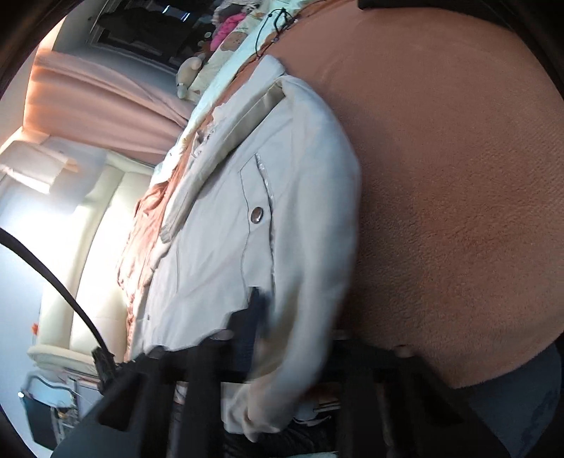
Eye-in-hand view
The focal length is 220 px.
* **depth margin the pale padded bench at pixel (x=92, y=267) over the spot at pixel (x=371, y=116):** 75.7 centimeters
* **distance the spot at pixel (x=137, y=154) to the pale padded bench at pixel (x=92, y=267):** 99.9 centimeters
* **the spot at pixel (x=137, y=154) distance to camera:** 143.1 centimeters
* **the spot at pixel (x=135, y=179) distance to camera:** 130.4 centimeters
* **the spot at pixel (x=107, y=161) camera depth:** 121.6 centimeters
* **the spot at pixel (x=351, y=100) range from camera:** 15.2 centimeters
